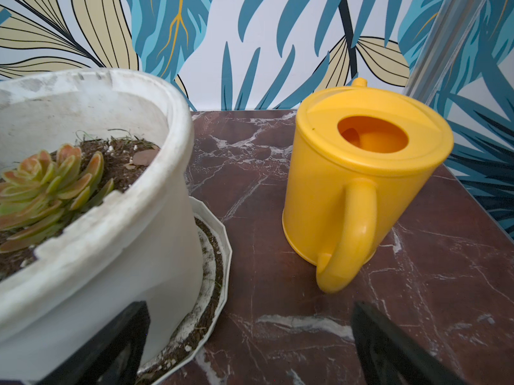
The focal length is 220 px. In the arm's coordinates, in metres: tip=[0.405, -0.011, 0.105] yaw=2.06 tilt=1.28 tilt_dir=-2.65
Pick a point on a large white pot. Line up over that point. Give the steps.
Large white pot: pixel (119, 240)
Going straight down, the gripper lands at: (252, 360)
Gap right in the image ≈ -0.037 m
Gap up in the image ≈ 0.001 m
Image right, in the arm's axes = (cos(yaw), sin(yaw)) = (cos(2.06), sin(2.06)) = (-0.470, 0.883)
Image up, in the arm's axes = (-sin(yaw), cos(yaw)) = (-0.883, -0.470)
Move = gap right · image right + gap up · image up = -0.037 · (-0.470, 0.883) + 0.001 · (-0.883, -0.470) = (0.017, -0.033) m
New position = tip + move = (0.405, -0.011) + (0.017, -0.033) = (0.422, -0.044) m
Distance to move = √(0.017² + (-0.033)²) = 0.037 m
Lined up to begin with (within 0.02 m)? 0.037 ≥ 0.02, so no
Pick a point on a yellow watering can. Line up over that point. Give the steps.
Yellow watering can: pixel (358, 173)
Going straight down, the gripper lands at: (252, 360)
Gap right in the image ≈ 0.062 m
Gap up in the image ≈ 0.059 m
Image right, in the arm's axes = (cos(yaw), sin(yaw)) = (cos(2.06), sin(2.06)) = (-0.470, 0.883)
Image up, in the arm's axes = (-sin(yaw), cos(yaw)) = (-0.883, -0.470)
Move = gap right · image right + gap up · image up = 0.062 · (-0.470, 0.883) + 0.059 · (-0.883, -0.470) = (-0.081, 0.027) m
New position = tip + move = (0.405, -0.011) + (-0.081, 0.027) = (0.324, 0.016) m
Distance to move = √((-0.081)² + 0.027²) = 0.085 m
Lined up to begin with (within 0.02 m)? 0.085 ≥ 0.02, so no
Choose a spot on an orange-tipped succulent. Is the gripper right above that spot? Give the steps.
Orange-tipped succulent: pixel (41, 190)
Going straight down, the gripper lands at: (252, 360)
Gap right in the image ≈ -0.105 m
Gap up in the image ≈ 0.045 m
Image right, in the arm's axes = (cos(yaw), sin(yaw)) = (cos(2.06), sin(2.06)) = (-0.470, 0.883)
Image up, in the arm's axes = (-sin(yaw), cos(yaw)) = (-0.883, -0.470)
Move = gap right · image right + gap up · image up = -0.105 · (-0.470, 0.883) + 0.045 · (-0.883, -0.470) = (0.010, -0.114) m
New position = tip + move = (0.405, -0.011) + (0.010, -0.114) = (0.415, -0.125) m
Distance to move = √(0.010² + (-0.114)²) = 0.114 m
Lined up (within 0.02 m)? 0.114 ≥ 0.02, so no
